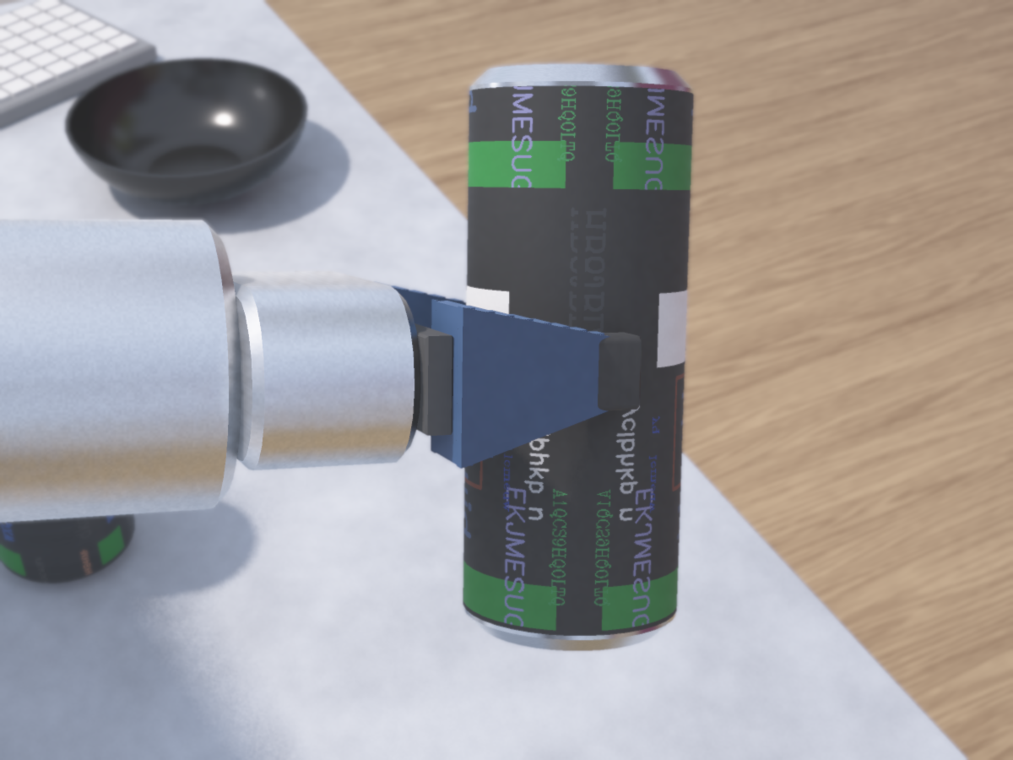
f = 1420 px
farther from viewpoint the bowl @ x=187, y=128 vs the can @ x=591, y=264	bowl
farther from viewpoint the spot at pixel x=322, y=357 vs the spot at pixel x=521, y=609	spot at pixel x=521, y=609
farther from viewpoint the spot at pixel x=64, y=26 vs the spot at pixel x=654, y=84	spot at pixel x=64, y=26
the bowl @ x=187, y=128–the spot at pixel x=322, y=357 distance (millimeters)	767
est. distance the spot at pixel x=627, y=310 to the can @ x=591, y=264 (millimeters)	13
